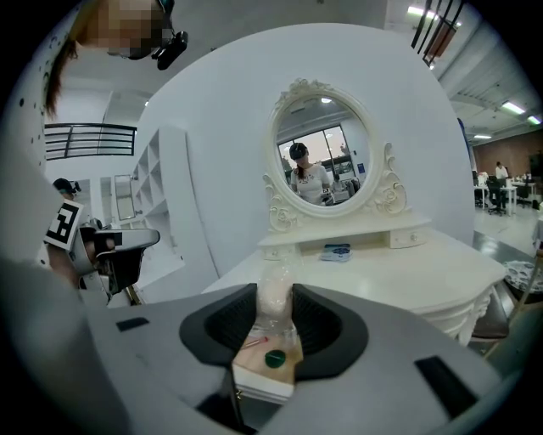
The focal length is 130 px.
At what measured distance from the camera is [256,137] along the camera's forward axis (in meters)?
0.647

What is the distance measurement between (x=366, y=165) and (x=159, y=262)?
1.734 metres

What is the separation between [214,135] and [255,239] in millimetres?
785

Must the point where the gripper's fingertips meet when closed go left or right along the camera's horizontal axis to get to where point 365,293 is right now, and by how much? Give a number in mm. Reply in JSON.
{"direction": "right", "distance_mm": 230}

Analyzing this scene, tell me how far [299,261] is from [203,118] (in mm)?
1212

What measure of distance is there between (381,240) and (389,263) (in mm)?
191

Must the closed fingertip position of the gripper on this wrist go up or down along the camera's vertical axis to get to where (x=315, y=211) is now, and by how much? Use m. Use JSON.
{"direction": "up", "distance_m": 0.095}

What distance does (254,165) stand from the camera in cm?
68.8

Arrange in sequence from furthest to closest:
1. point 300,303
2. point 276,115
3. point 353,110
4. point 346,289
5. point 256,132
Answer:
point 256,132, point 276,115, point 353,110, point 346,289, point 300,303

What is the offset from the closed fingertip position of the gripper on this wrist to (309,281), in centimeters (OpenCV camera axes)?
(11.8, 13.7, 26.0)

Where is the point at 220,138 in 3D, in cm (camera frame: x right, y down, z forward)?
(-36.3, -56.0, 74.9)

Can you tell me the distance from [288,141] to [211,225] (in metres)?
0.799

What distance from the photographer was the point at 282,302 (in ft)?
0.323

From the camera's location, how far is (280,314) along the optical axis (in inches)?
3.79

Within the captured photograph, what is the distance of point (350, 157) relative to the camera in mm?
502

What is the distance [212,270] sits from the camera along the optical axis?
1.005m

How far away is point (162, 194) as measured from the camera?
91.5 cm

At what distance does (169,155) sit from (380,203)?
1365 mm

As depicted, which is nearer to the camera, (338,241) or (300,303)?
(300,303)

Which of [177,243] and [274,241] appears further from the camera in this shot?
[177,243]

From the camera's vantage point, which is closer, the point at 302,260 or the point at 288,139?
the point at 302,260

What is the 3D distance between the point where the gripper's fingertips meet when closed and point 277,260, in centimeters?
48.2

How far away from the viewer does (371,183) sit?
0.457m

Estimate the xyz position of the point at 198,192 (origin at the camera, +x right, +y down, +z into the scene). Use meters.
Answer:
(-0.600, -0.224, 0.935)

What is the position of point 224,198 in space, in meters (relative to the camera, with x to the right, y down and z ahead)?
(-0.334, -0.149, 0.834)

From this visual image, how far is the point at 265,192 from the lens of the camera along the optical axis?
699mm

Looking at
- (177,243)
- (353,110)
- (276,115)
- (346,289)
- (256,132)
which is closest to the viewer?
(346,289)
